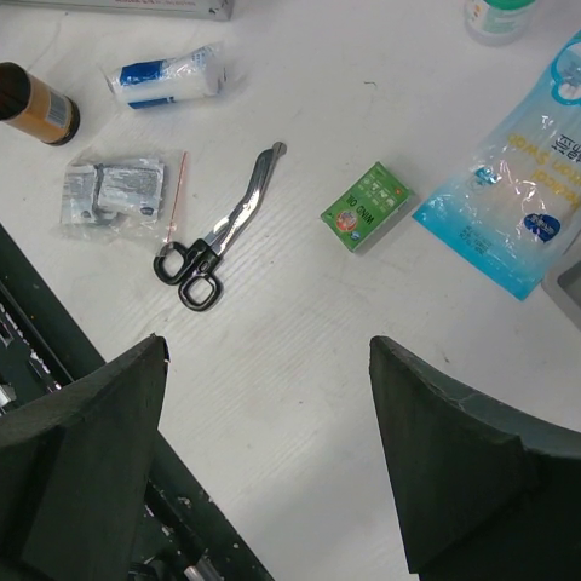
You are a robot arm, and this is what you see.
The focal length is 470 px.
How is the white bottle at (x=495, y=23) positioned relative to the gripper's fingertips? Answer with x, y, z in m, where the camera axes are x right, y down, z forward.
[0.147, -0.193, 0.156]

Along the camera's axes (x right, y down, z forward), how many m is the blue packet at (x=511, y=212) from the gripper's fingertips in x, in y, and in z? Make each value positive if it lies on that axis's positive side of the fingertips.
[0.161, -0.070, 0.165]

